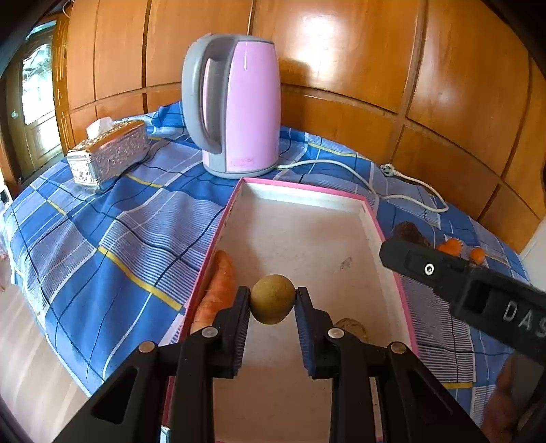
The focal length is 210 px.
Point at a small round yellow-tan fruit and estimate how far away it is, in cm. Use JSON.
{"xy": [273, 292], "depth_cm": 10.7}
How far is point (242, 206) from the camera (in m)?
0.275
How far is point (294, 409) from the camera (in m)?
0.117
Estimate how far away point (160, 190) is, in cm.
30.8
